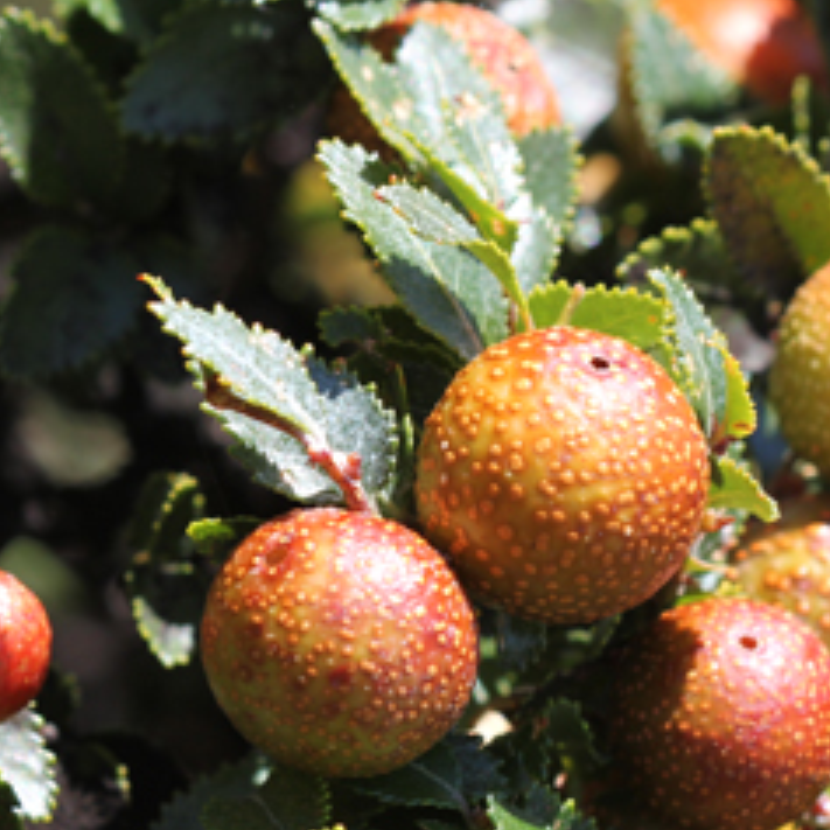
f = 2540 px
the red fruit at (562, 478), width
20 millimeters
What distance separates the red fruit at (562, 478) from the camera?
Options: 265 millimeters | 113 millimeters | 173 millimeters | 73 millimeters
173 millimeters
